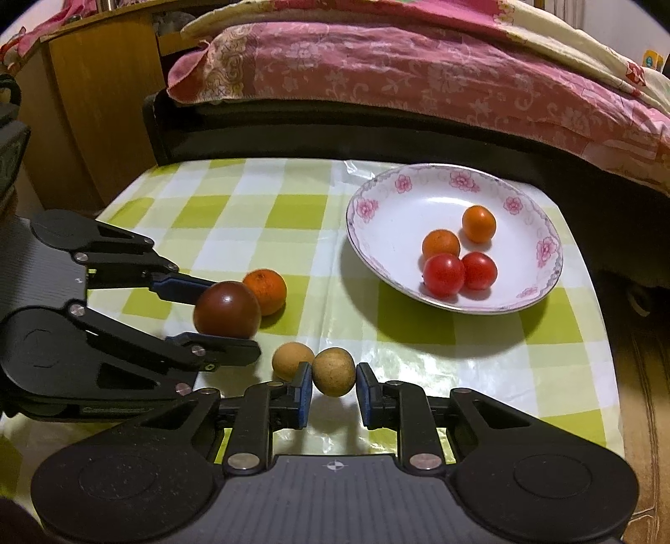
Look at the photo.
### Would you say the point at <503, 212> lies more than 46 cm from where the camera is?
no

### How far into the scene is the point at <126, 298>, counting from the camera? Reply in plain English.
The camera sees the point at <126, 298> at a depth of 23.8 cm.

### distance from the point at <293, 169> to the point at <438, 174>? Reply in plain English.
Measured in 3D, the distance from the point at <293, 169> to the point at <438, 174> is 16.3 cm.

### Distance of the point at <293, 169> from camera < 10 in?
no

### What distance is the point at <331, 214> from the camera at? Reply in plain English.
In camera coordinates, the point at <331, 214> has a depth of 29.4 cm.

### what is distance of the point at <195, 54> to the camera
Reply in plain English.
From the lens, the point at <195, 54> is about 29.7 cm away.

